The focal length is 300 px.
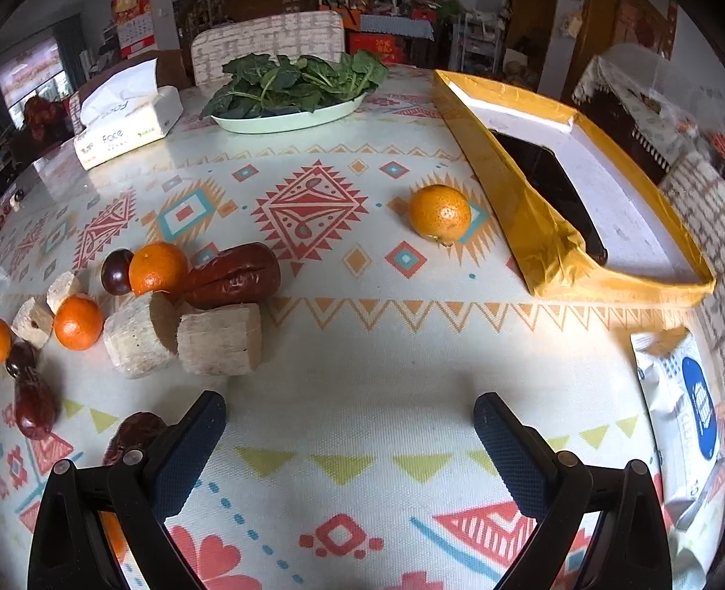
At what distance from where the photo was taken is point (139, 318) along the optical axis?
9.4 cm

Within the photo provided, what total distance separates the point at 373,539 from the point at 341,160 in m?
0.237

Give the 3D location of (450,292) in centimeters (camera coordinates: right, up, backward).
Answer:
(4.5, 0.1, -14.7)

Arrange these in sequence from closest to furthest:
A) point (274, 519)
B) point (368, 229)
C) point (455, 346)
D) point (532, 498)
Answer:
point (532, 498) → point (274, 519) → point (455, 346) → point (368, 229)

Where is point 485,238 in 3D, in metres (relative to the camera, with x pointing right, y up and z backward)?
(0.076, 0.035, -0.171)

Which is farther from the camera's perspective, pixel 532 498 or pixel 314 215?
pixel 314 215

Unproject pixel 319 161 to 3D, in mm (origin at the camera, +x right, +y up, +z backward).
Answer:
(-32, 103, -213)

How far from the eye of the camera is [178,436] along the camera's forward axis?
69 millimetres

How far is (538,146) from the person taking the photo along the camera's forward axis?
0.756 ft

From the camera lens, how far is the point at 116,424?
9.7 cm

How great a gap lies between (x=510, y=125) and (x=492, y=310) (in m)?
0.282

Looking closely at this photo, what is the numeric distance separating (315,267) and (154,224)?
134 mm

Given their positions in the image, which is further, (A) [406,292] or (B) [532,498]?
(A) [406,292]

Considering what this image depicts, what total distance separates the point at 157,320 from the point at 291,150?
0.184 meters

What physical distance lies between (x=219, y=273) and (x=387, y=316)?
0.254 ft

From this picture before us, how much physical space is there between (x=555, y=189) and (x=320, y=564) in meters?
0.272

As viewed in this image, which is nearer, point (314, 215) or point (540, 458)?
point (540, 458)

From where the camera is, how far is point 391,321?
0.136 m

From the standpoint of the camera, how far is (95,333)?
0.114m

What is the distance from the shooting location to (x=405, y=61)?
81.74 inches

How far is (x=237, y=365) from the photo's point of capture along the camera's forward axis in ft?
0.334

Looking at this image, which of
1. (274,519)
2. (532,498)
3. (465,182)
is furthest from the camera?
(465,182)

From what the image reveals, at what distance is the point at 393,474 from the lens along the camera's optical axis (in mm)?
98
